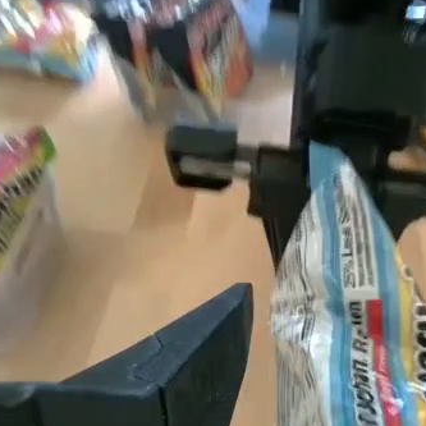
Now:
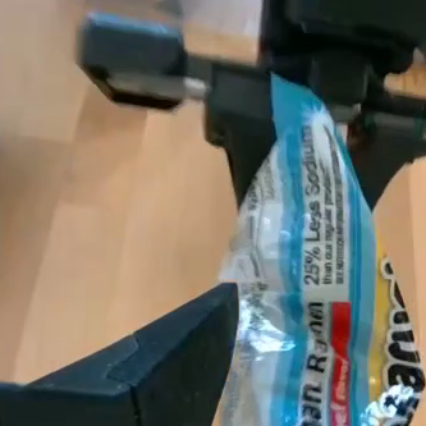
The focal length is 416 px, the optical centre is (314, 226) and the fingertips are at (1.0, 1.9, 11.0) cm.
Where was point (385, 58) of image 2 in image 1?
[388, 138]
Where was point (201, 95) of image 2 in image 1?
[247, 173]
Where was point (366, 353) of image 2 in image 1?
[398, 340]
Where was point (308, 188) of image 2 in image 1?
[341, 218]
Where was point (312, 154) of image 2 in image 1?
[342, 193]
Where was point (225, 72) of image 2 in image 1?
[267, 155]
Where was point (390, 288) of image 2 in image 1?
[411, 287]
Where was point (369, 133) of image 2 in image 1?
[381, 196]
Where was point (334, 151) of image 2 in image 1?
[359, 191]
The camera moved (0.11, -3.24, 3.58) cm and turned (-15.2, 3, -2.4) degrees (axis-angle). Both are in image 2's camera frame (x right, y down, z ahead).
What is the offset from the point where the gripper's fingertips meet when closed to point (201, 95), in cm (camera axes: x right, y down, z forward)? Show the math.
In image 1: (247, 173)
Lens distortion: small
With the camera's turn undone = (247, 173) rotated by (15.2, -3, 2.4) degrees = (223, 49)
Parallax in y = 49 − 95 = -46 px
Pixels from centre = 49 − 226 = -177 px
Depth = (focal length × move down − pixels from centre × move ahead) ÷ parallax = (416 × (-3.24) − (-177) × 3.58) ÷ (-46) = (-1347.84 − (-633.66)) ÷ (-46) = -714.18 ÷ (-46) = 15.5 cm
Right of the camera = (x − centre x) × depth ÷ focal length = (201 − 314) × 15.5 ÷ 416 = -4.2 cm
Down from the camera = (y − centre y) × depth ÷ focal length = (95 − 226) × 15.5 ÷ 416 = -4.9 cm
From the fingertips = (right, down, depth) − fingertips = (-4.2, -4.9, 15.5) − (1.0, 1.9, 11.0) = (-5.2, -6.8, 4.5) cm
Would the fingertips close on that exact spot? no
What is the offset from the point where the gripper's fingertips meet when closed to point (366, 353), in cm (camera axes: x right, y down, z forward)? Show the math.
In image 1: (398, 340)
Lens distortion: small
With the camera's turn undone = (398, 340) rotated by (15.2, -3, 2.4) degrees = (370, 229)
Parallax in y = 229 − 353 = -124 px
Pixels from centre = 229 − 226 = 3 px
Depth = (focal length × move down − pixels from centre × move ahead) ÷ parallax = (416 × (-3.24) − 3 × 3.58) ÷ (-124) = (-1347.84 − 10.74) ÷ (-124) = -1358.58 ÷ (-124) = 11.0 cm
Right of the camera = (x − centre x) × depth ÷ focal length = (366 − 314) × 11.0 ÷ 416 = 1.4 cm
Down from the camera = (y − centre y) × depth ÷ focal length = (353 − 226) × 11.0 ÷ 416 = 3.4 cm
From the fingertips = (right, down, depth) − fingertips = (1.4, 3.4, 11.0) − (1.0, 1.9, 11.0) = (0.4, 1.5, 0.0) cm
Would the fingertips close on that exact spot? maybe
